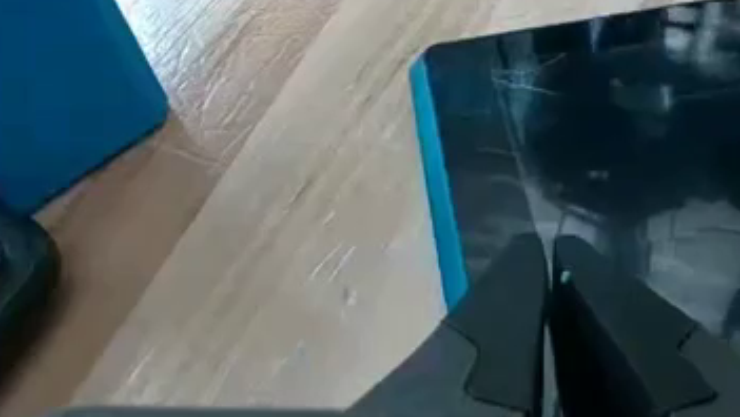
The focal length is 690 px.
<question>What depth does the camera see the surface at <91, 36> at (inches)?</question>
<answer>6.0 in.</answer>
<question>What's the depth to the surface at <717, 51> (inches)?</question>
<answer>6.2 in.</answer>
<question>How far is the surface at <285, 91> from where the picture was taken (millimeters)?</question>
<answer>179 mm.</answer>
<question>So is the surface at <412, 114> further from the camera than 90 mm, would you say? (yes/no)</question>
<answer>Yes.</answer>
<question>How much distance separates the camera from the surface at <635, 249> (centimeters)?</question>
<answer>12.9 cm.</answer>
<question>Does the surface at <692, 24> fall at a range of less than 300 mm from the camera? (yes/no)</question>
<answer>Yes.</answer>
